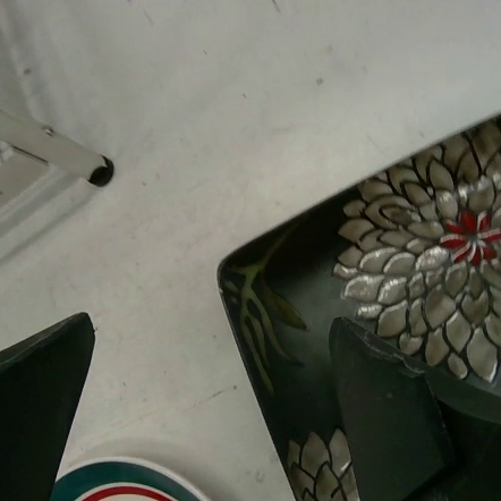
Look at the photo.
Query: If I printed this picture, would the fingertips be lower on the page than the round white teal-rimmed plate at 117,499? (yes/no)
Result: No
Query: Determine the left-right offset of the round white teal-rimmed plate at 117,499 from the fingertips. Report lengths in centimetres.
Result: Left: 7.0cm
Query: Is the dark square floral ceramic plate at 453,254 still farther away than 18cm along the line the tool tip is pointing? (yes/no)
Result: No
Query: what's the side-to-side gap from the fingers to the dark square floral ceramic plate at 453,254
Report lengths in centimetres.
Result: Right: 12.4cm
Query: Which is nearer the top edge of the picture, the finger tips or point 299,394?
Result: The finger tips
